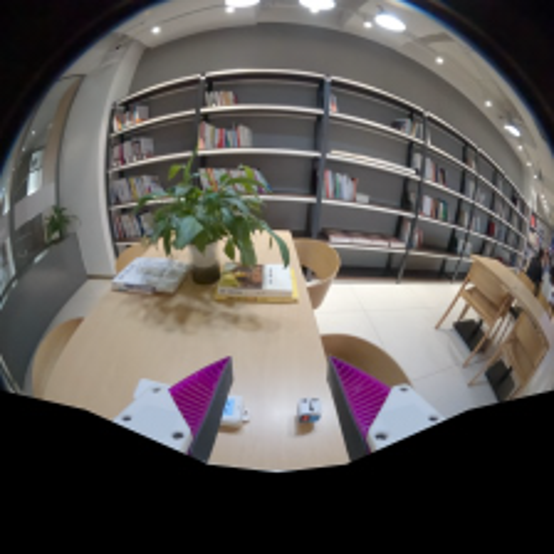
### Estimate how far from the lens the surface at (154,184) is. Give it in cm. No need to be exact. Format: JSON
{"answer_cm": 176}

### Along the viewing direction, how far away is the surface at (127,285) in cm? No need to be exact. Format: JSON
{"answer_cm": 56}

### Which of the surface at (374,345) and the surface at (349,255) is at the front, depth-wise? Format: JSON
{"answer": "surface at (374,345)"}

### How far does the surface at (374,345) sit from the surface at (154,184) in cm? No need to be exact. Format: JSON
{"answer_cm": 223}

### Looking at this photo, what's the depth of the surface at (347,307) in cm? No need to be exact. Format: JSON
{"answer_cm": 181}

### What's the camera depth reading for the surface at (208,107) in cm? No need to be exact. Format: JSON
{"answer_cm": 132}

